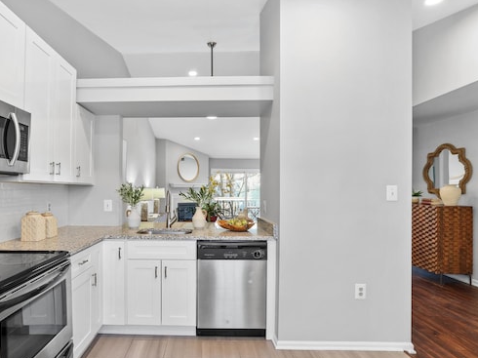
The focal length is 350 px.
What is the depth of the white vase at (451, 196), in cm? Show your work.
Edges: (439, 194), (461, 194)
Physical size ≈ 28.5 cm
Size in the image = 461 - 439 = 22 px
Distance = focal length * physical size / size in the image = 350 * 28.5 / 22 = 453.4 cm
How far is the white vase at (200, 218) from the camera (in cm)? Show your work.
Edges: (199, 206), (199, 229)
Physical size ≈ 21.8 cm
Size in the image = 229 - 206 = 23 px
Distance = focal length * physical size / size in the image = 350 * 21.8 / 23 = 331.7 cm
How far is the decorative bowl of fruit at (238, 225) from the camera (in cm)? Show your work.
Edges: (217, 223), (254, 223)
Physical size ≈ 33.1 cm
Size in the image = 254 - 217 = 37 px
Distance = focal length * physical size / size in the image = 350 * 33.1 / 37 = 313.1 cm
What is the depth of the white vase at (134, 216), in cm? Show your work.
Edges: (136, 204), (136, 228)
Physical size ≈ 22.9 cm
Size in the image = 228 - 204 = 24 px
Distance = focal length * physical size / size in the image = 350 * 22.9 / 24 = 334.0 cm
